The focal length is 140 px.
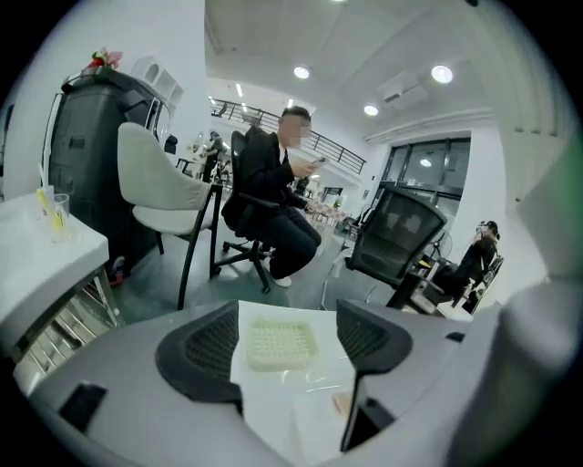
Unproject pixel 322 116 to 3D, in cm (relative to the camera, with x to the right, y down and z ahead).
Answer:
(147.1, -520.7, 491.4)

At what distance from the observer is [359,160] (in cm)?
569.3

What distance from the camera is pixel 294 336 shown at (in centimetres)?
21.9

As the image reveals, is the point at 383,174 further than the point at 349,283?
Yes

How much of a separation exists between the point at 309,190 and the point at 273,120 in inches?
172.57

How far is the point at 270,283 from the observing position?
1072 millimetres

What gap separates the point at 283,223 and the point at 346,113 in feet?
22.42

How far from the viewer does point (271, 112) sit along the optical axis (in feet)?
15.55

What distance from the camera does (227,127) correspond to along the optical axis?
438.2 cm

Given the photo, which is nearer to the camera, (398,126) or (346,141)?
(398,126)

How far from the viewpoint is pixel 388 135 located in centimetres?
419.4

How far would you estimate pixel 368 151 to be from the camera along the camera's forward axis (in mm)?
5580

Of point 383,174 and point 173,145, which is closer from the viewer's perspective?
point 173,145

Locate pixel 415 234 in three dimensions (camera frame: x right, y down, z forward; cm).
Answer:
(82.2, 0.8, 71.1)

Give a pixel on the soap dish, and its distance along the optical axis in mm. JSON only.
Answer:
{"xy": [282, 343], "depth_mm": 200}

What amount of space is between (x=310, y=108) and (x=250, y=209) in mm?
6780

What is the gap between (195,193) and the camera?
45.2 cm

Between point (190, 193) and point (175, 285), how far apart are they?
630 mm
